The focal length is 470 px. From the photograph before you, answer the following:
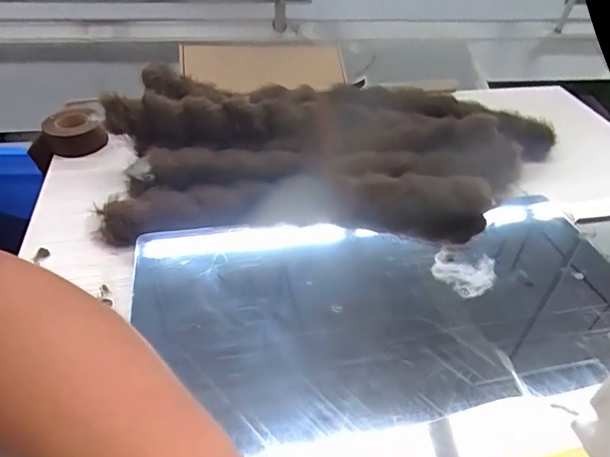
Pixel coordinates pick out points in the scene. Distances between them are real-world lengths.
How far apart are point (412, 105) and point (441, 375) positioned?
331mm

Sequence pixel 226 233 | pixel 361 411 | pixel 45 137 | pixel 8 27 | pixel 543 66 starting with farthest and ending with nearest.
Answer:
1. pixel 543 66
2. pixel 8 27
3. pixel 45 137
4. pixel 226 233
5. pixel 361 411

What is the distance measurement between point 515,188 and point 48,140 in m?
0.597

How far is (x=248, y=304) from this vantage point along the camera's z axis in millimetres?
398

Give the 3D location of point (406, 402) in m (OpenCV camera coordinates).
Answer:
(0.075, 0.128, 0.342)

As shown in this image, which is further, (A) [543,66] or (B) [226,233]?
(A) [543,66]

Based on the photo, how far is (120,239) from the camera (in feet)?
1.552

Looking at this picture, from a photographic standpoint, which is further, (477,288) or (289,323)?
(477,288)

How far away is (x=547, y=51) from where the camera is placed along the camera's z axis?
1118 millimetres

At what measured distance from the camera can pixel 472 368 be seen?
0.364m

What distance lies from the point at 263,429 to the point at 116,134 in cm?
38.4

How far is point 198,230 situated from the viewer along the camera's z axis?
469 mm

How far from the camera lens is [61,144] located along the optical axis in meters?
0.591

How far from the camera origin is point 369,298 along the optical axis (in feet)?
1.330

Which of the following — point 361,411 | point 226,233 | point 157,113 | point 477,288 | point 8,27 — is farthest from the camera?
point 8,27

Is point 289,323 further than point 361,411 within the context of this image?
Yes

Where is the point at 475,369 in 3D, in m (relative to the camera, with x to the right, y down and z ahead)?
(0.133, 0.110, 0.364)

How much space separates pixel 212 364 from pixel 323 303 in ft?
0.344

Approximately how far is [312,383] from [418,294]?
0.433ft

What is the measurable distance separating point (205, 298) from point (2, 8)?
78.8cm

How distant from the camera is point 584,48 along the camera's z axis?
3.699 ft

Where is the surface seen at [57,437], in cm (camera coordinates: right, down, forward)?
(-13.7, 11.5, 25.7)

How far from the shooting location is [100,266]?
0.462 m
